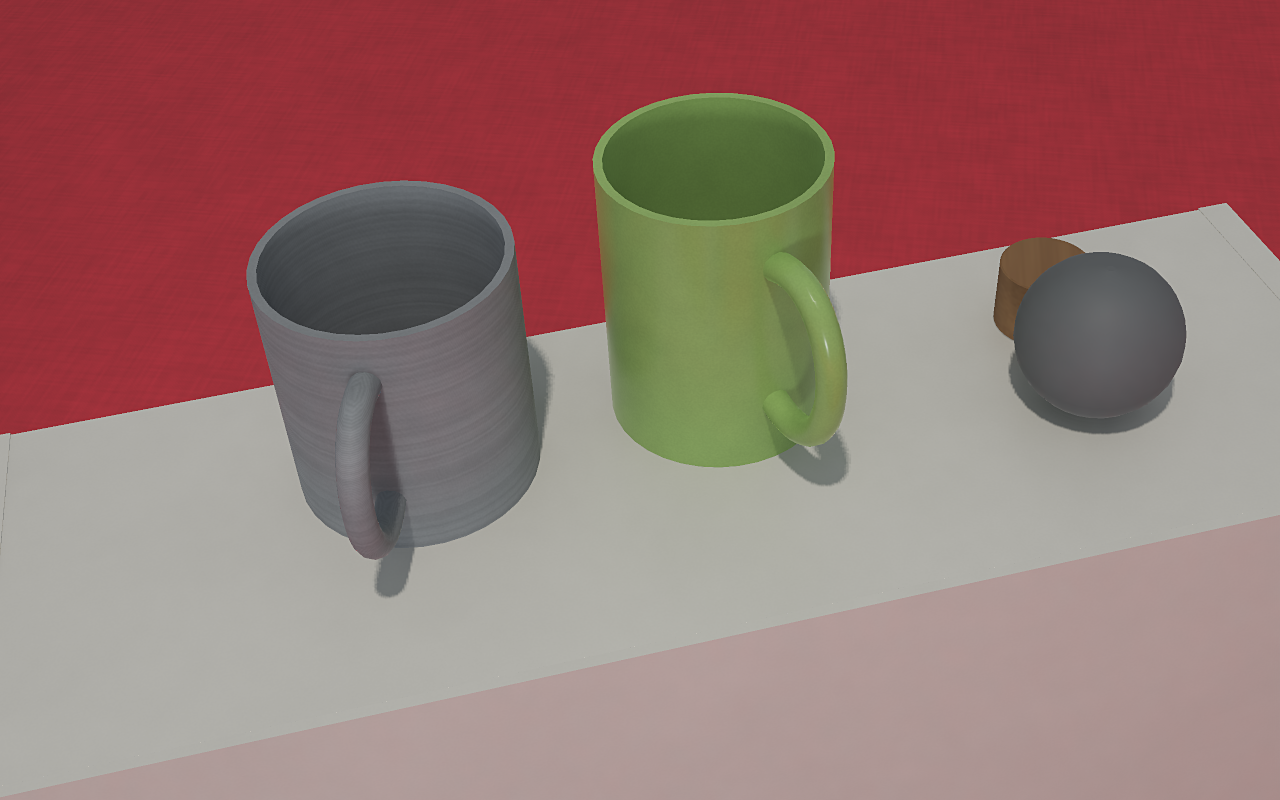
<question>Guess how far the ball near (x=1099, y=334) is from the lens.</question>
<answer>about 0.518 m</answer>
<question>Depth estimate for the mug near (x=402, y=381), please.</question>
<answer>about 0.478 m</answer>
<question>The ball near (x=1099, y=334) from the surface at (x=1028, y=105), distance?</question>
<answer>about 1.013 m</answer>
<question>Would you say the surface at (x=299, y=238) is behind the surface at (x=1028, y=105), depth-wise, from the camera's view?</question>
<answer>no</answer>
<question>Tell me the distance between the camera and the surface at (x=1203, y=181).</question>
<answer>about 1.371 m</answer>
